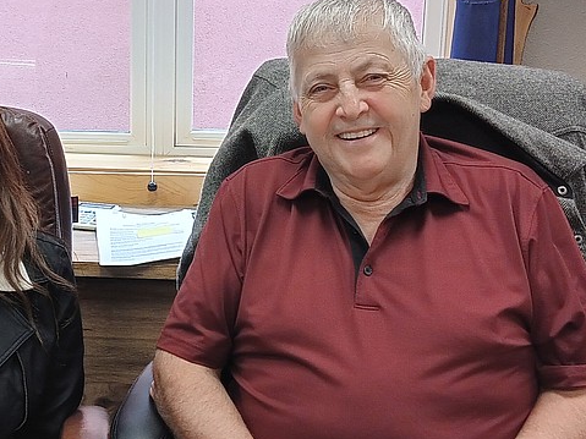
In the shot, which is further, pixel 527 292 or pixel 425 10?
pixel 425 10

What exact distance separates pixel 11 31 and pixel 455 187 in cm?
144

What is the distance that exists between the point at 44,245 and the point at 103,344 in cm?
65

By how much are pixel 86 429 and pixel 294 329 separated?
1.10ft

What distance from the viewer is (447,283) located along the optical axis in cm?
155

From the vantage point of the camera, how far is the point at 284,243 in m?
1.60

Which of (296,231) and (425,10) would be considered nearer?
(296,231)

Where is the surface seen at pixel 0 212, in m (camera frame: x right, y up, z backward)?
(-0.44, 0.01, -1.52)

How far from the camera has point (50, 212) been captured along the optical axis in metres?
1.67

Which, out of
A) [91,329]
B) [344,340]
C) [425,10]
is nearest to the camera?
[344,340]

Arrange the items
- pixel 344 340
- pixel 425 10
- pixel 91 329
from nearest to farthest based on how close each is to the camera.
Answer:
pixel 344 340, pixel 91 329, pixel 425 10

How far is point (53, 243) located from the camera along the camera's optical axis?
1.61 metres

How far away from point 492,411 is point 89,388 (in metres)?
0.99

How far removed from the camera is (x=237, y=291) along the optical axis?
1.60m

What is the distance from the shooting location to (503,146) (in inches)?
68.5

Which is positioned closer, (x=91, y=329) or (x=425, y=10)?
(x=91, y=329)

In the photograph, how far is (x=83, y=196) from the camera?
8.36 feet

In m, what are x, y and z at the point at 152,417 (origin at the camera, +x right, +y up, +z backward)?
(-0.20, -0.28, -1.50)

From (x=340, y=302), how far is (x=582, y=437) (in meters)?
0.37

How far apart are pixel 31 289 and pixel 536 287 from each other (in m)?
0.73

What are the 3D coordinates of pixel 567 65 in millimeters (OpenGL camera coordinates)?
(608, 347, -2449)

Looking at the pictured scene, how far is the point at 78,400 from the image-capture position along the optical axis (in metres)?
1.60

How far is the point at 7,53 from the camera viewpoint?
2.62 metres
